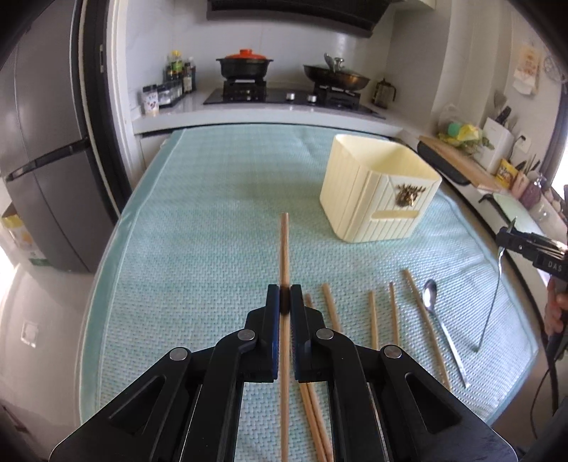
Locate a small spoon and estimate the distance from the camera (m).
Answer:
(431, 299), 0.248 m

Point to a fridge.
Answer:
(42, 171)

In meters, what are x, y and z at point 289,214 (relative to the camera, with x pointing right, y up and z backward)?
(0.013, 0.034, -0.362)

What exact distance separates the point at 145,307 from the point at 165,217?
0.535 feet

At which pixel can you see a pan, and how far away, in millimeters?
[337,77], 718 millimeters

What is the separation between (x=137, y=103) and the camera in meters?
0.560

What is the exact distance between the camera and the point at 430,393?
0.139 feet

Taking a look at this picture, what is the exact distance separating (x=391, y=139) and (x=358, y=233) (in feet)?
2.242

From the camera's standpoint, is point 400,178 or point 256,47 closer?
point 400,178

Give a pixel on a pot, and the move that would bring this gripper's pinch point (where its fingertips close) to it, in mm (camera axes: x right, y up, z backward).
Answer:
[245,65], offset (-147, 716, -548)

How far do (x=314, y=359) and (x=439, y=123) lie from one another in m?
1.174

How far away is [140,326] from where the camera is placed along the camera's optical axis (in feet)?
0.664

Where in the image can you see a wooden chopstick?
[284,249]

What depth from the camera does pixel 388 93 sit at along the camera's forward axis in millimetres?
983

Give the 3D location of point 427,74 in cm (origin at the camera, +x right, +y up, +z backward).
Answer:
(71.9, 79.0, -67.8)

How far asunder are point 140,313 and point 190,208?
196 mm

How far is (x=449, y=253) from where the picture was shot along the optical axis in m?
0.334

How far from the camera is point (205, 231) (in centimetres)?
31.8

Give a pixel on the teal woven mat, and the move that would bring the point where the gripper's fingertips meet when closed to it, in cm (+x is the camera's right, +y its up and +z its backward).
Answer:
[199, 220], offset (-13.0, 5.8, -20.1)

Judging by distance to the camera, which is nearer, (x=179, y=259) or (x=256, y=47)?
(x=179, y=259)

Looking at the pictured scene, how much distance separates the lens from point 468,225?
408 millimetres

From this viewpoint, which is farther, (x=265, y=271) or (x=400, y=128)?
(x=400, y=128)

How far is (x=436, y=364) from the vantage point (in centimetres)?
19.0
